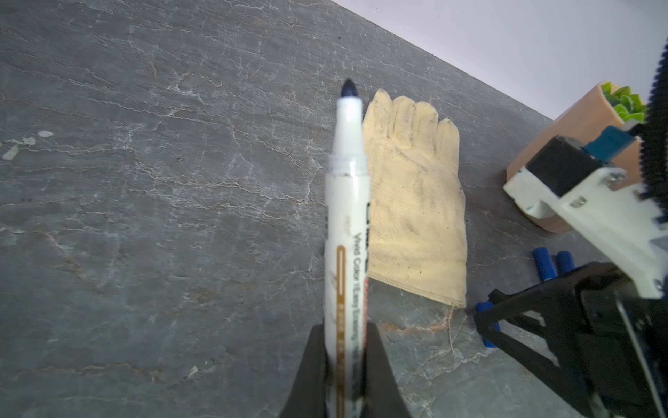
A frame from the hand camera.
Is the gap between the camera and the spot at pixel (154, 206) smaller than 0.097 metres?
no
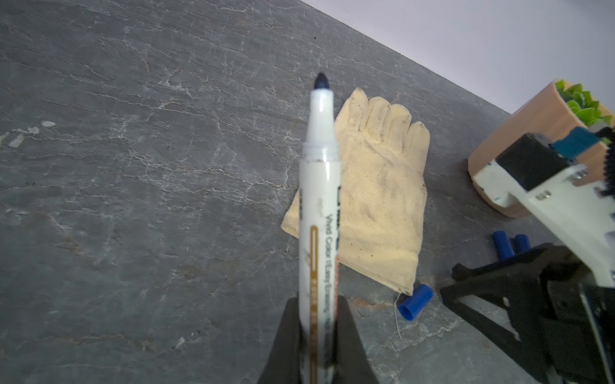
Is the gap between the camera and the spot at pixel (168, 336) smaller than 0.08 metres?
no
